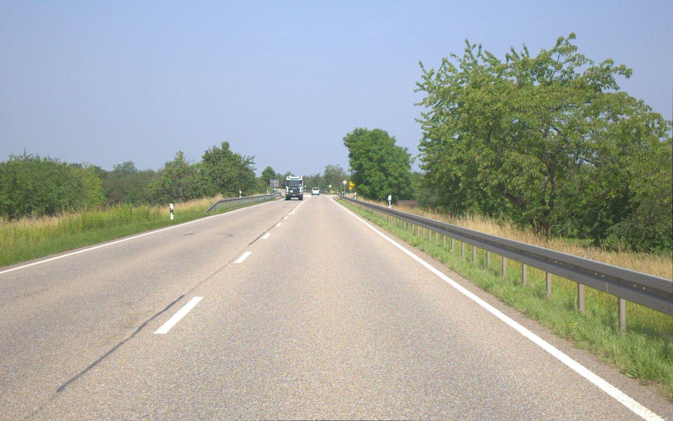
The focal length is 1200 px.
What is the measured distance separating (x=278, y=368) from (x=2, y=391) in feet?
7.88

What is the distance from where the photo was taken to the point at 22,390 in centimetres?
903

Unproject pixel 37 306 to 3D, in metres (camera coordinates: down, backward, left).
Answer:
(1.26, -15.18, 3.75)

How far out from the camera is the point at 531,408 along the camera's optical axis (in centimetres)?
866

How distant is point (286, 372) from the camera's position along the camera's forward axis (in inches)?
399

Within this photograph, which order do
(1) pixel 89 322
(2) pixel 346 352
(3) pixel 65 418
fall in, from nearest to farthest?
1. (3) pixel 65 418
2. (2) pixel 346 352
3. (1) pixel 89 322

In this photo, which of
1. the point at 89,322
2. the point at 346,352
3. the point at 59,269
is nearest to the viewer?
the point at 346,352

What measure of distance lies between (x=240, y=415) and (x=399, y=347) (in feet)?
12.4

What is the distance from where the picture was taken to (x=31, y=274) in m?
20.7

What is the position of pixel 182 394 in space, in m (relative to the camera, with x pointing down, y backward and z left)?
(1.39, -8.93, 1.13)

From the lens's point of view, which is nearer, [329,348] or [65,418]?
[65,418]

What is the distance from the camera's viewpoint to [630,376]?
10.1m

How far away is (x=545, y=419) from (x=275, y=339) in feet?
15.3

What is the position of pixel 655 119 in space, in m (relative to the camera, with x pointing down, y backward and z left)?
(-2.83, -39.51, -10.57)

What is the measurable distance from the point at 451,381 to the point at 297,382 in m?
1.28

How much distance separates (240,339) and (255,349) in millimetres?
798

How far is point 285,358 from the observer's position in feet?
36.0

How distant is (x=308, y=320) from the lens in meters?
14.1

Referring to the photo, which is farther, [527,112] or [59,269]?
[527,112]

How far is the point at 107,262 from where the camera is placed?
24.2 m

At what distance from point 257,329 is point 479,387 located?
409 cm

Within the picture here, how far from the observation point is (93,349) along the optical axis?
37.4ft

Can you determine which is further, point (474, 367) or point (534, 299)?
point (534, 299)
